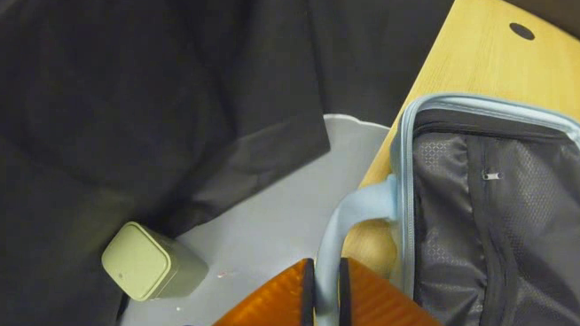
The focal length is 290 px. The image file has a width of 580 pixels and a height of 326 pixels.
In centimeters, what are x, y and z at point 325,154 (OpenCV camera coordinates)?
(12.8, -3.4, 101.2)

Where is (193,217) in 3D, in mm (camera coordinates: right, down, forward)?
(-306, 194, 844)

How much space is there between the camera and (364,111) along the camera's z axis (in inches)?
40.18

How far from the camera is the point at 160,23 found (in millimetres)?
374

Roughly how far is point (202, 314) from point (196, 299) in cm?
6.1

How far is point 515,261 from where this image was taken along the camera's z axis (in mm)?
153

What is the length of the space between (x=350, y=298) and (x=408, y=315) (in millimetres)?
25

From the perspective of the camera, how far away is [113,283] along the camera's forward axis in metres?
0.689

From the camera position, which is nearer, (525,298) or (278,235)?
(525,298)

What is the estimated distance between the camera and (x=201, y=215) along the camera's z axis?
85.9 cm

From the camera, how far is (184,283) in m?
0.730

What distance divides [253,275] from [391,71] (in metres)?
0.843

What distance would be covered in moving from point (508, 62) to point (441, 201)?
12.48 inches

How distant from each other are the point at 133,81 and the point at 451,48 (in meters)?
0.500

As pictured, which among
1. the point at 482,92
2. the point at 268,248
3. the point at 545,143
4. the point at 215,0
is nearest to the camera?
the point at 545,143

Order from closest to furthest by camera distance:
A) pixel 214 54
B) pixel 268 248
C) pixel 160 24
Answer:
pixel 160 24, pixel 214 54, pixel 268 248

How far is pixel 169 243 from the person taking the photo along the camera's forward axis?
0.719 m

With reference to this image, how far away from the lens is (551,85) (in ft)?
0.915

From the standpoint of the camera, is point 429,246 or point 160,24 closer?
point 429,246

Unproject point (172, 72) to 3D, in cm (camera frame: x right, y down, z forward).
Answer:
(-22.1, -18.3, 46.6)

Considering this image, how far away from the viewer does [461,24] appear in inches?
14.01

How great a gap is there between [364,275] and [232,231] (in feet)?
2.780

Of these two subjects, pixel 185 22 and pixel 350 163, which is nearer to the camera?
pixel 185 22
